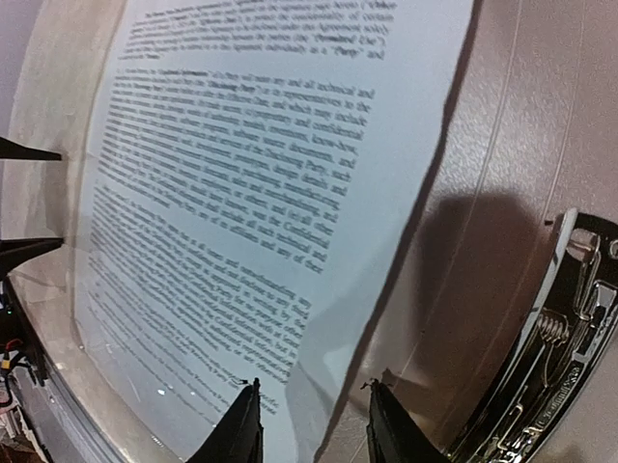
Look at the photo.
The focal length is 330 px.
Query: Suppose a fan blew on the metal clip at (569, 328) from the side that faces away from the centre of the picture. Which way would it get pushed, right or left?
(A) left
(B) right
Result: A
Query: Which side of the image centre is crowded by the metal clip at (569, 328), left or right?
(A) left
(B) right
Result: B
